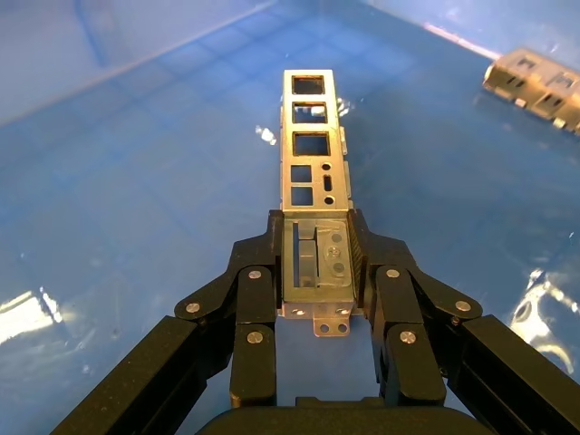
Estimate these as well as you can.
Question: what's the real distance the surface at <428, 223> to the surface at <459, 50>
Report lengths in centimetres. Return JSON.
Answer: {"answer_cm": 14.7}

Question: what's the real distance the surface at <149, 70> to the surface at <136, 324>
Report lengths in centimetres. Return JSON.
Answer: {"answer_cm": 17.0}

Question: what's the real distance the surface at <156, 343> to the surface at <468, 164>
Report lengths in centimetres. Return JSON.
Answer: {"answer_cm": 18.0}

Question: please estimate depth for the surface at <156, 343>
Report lengths in centimetres. Return JSON.
Answer: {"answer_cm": 9.3}

Question: The surface at <459, 50> or the surface at <428, 223>, farther from camera? Return JSON.
Answer: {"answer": "surface at <459, 50>"}

Question: Check whether the distance from the camera to the surface at <149, 70> is below 20 cm. Return JSON.
Answer: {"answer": false}

Question: Between the surface at <149, 143> and the surface at <136, 324>, what's closest to the camera? Return JSON.
Answer: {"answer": "surface at <136, 324>"}

